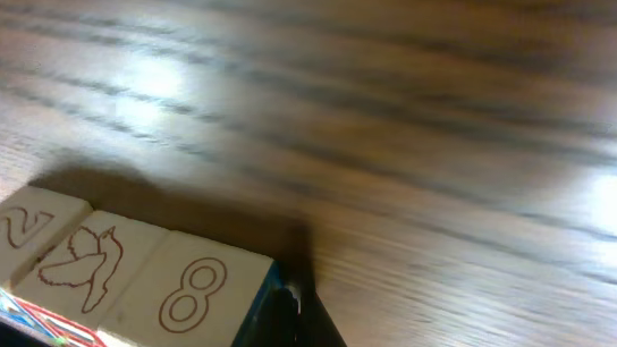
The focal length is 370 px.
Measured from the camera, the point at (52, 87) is 0.077 metres away.
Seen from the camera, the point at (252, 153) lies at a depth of 0.068 metres.
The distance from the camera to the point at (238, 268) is 0.089 metres.
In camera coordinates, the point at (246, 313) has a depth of 0.081 metres.
